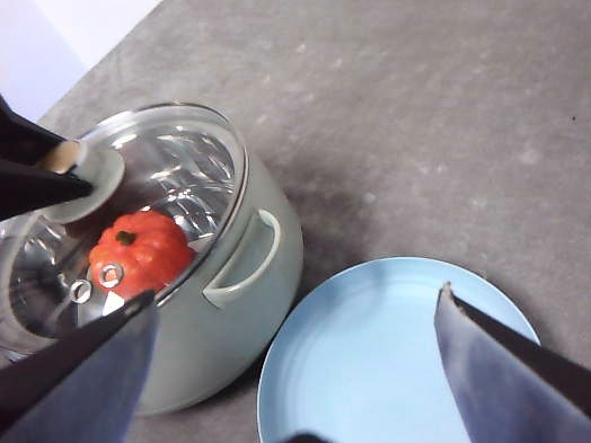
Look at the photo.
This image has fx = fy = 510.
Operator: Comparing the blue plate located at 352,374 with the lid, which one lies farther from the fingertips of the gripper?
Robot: The lid.
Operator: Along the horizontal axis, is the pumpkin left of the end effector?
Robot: Yes.
